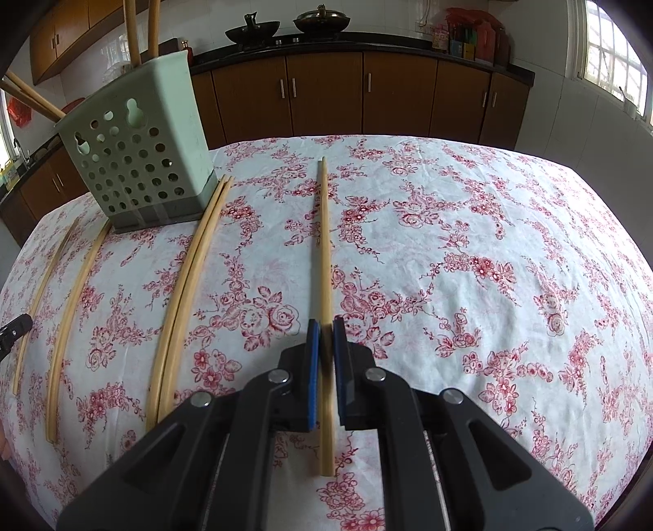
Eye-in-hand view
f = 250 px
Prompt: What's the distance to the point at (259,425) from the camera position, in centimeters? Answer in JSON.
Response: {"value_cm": 6}

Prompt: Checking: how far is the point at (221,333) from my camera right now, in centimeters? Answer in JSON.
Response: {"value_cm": 13}

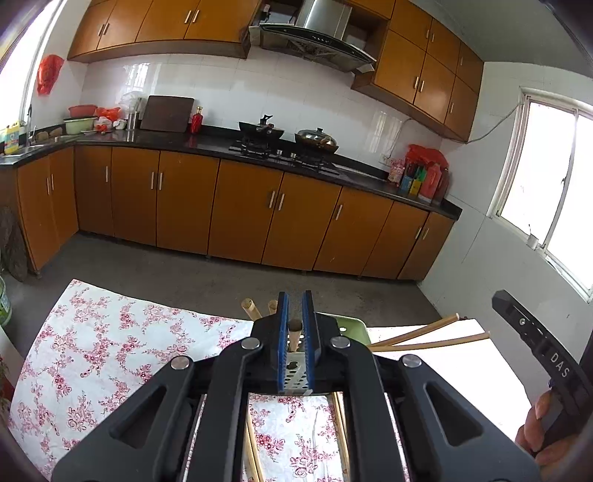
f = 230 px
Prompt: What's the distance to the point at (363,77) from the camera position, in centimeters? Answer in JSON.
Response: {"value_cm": 135}

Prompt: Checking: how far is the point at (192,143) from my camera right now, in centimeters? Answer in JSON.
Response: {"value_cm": 122}

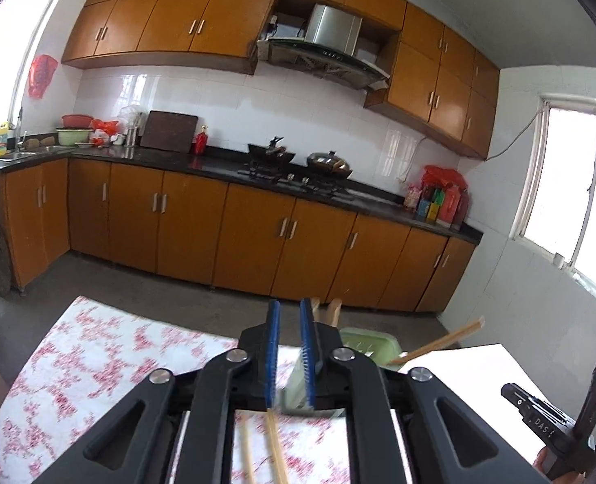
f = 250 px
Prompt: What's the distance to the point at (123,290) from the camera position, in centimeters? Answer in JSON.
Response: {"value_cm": 123}

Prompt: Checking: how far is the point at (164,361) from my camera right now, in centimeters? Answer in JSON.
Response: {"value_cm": 32}

